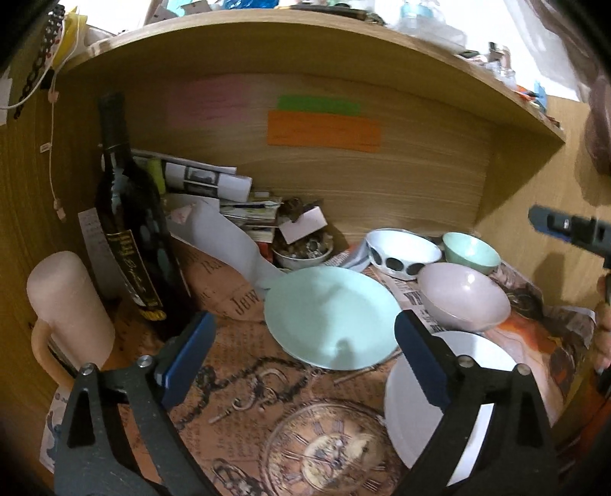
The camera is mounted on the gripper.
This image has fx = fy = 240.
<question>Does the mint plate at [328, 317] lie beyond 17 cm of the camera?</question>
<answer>yep</answer>
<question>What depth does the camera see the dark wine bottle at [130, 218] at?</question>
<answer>Looks like 17.0 cm.</answer>
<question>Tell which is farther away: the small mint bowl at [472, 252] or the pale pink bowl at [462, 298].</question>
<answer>That would be the small mint bowl.</answer>
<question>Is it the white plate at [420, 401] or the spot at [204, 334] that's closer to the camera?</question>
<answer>The spot at [204, 334] is nearer.</answer>
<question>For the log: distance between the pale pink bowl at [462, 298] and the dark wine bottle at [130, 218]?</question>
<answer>That's roughly 46.0 cm.</answer>
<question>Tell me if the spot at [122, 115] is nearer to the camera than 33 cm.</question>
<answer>yep</answer>
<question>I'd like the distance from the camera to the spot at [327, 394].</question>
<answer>About 20.4 cm.</answer>
